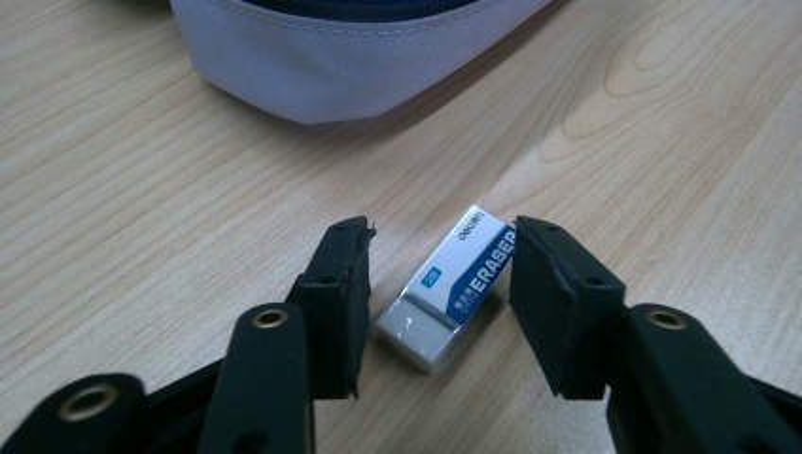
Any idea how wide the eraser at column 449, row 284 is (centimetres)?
1.8 cm
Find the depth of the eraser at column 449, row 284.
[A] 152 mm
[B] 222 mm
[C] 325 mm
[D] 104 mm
[D]
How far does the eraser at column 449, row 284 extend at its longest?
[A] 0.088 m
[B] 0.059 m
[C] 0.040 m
[C]
